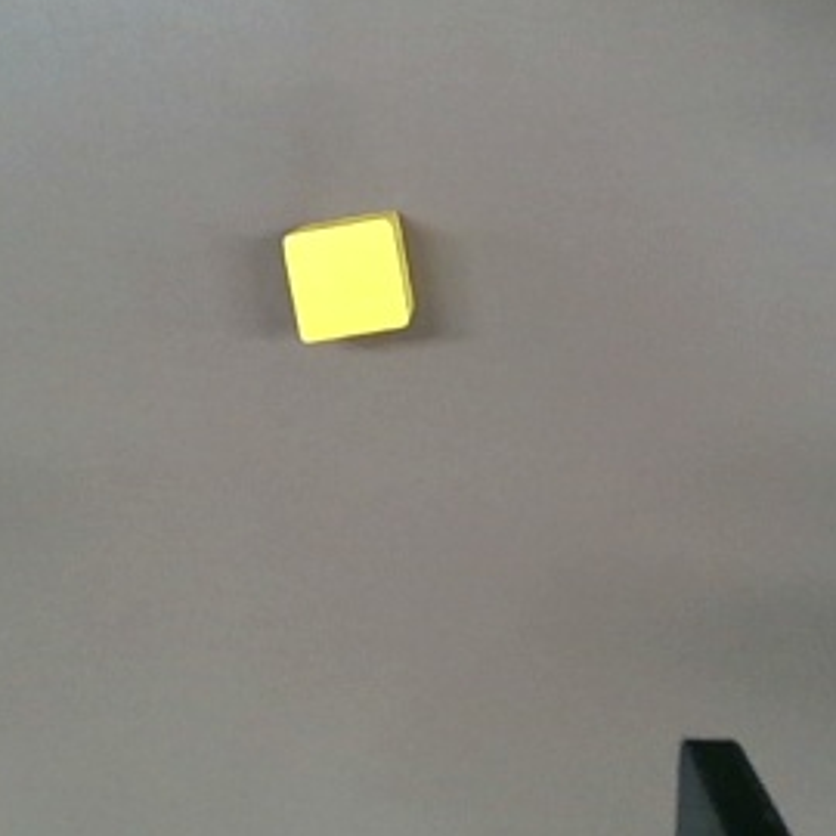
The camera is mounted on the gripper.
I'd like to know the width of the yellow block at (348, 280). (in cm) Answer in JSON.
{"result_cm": 5.4}
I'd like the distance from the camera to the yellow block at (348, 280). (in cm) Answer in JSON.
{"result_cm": 53.0}
